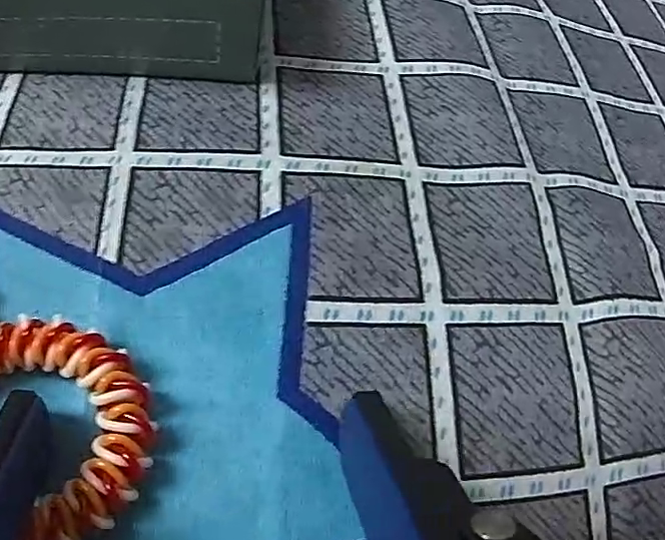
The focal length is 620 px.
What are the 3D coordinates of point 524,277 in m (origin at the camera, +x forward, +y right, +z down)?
(0.160, 0.052, 0.002)

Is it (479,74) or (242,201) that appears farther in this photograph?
(479,74)

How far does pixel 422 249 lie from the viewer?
158 millimetres

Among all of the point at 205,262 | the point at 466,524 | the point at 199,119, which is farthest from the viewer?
the point at 199,119

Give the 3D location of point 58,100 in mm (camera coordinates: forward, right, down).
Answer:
(162, -78, -50)

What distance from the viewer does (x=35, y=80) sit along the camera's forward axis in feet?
0.540

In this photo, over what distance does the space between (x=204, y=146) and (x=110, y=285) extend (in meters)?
0.048

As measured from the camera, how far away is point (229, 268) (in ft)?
0.475

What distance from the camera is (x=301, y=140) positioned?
0.557 ft

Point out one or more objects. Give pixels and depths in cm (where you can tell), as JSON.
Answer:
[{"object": "counter", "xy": [558, 186], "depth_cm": 18.0}, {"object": "orange-and-white coil bracelet", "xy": [47, 430]}]

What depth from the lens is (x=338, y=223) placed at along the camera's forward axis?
15.7 centimetres

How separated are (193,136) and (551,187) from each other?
10.7cm

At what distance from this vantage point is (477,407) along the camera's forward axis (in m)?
0.139

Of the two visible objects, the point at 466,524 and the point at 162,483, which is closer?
the point at 466,524

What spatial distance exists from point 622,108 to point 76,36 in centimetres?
19.2

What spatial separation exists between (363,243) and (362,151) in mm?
31

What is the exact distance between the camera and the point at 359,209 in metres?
0.161

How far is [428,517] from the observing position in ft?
0.272
